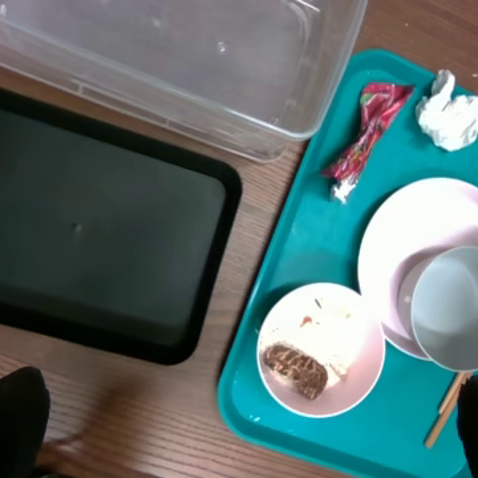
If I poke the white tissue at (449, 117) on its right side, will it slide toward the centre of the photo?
yes
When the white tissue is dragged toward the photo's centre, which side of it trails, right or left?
right
